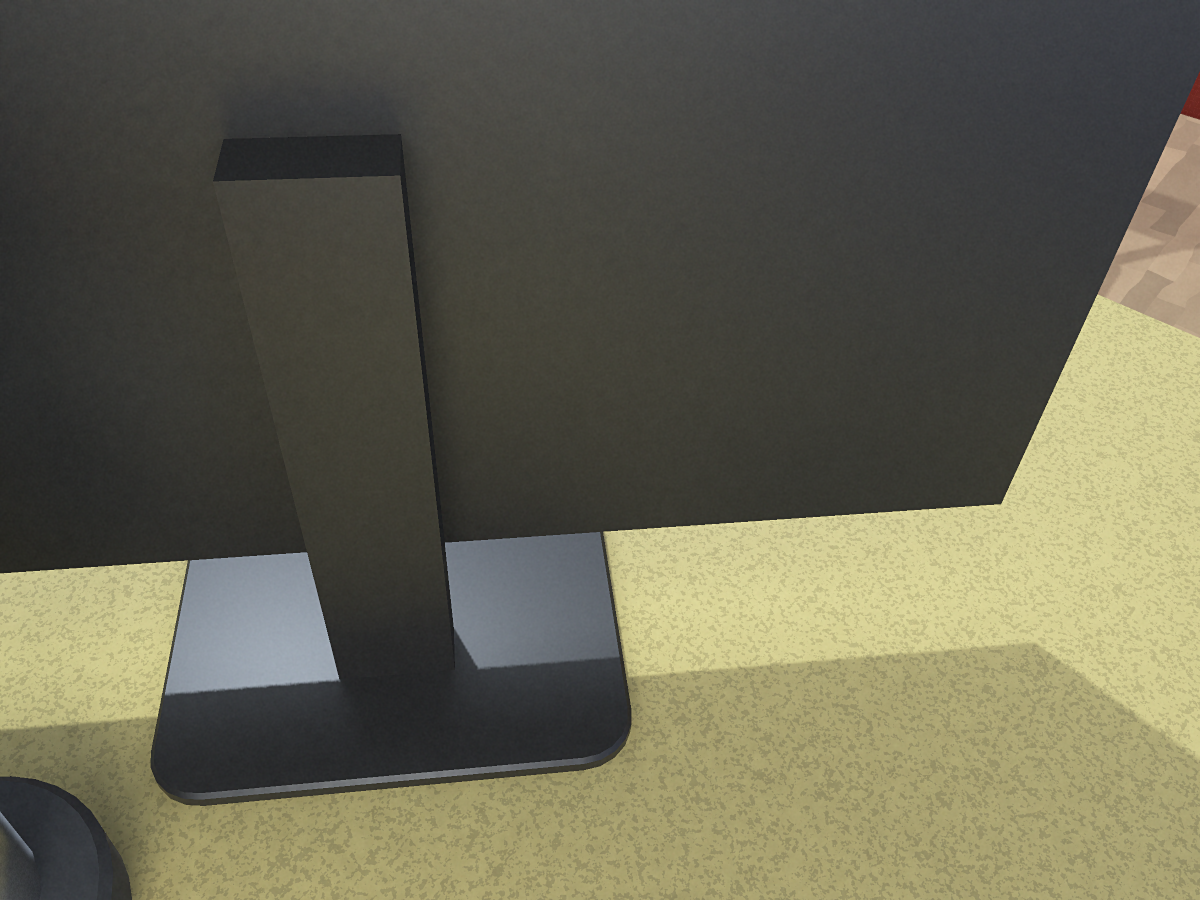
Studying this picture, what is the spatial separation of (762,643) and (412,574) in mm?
190

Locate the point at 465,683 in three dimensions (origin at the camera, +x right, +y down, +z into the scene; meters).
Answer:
(-0.065, 0.112, 0.507)

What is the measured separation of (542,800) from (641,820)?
0.149ft

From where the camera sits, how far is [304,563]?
1.820ft

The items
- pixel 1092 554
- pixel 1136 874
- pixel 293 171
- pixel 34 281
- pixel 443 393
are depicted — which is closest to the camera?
pixel 293 171

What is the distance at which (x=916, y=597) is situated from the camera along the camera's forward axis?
1.857 ft

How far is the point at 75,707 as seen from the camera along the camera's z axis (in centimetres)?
50.2

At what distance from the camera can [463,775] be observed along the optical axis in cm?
47.7

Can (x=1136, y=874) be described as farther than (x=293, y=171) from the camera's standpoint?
Yes

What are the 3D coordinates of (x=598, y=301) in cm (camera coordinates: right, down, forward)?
(-0.1, -5.6, 39.7)

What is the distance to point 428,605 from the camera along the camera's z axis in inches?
18.65

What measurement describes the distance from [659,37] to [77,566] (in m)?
0.337

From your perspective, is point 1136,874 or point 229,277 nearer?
point 229,277

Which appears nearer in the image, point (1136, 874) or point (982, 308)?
point (982, 308)

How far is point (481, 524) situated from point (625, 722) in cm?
11.6

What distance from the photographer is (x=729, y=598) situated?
0.561m

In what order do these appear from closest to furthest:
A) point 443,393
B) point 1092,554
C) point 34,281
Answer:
point 34,281 → point 443,393 → point 1092,554

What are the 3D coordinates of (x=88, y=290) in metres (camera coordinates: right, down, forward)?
(-0.177, -0.055, 0.367)

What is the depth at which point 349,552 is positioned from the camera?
1.449 ft

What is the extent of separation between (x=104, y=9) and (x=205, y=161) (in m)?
0.052

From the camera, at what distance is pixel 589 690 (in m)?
0.507

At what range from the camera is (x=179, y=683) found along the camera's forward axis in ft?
1.646

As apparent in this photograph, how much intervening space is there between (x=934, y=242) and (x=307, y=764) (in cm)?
34.6
